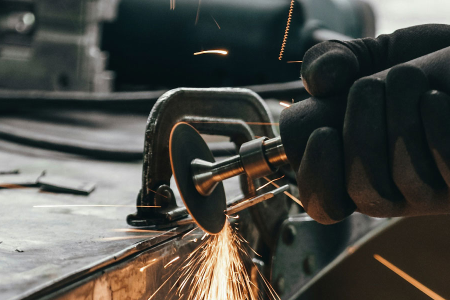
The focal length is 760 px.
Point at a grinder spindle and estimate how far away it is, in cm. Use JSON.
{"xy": [213, 173], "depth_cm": 47.9}
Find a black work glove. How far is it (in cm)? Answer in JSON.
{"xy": [391, 132], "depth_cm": 42.1}
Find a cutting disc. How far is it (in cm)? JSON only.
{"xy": [185, 181], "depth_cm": 47.7}
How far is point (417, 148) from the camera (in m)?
0.416
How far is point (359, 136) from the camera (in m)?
0.426
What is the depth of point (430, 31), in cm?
49.3
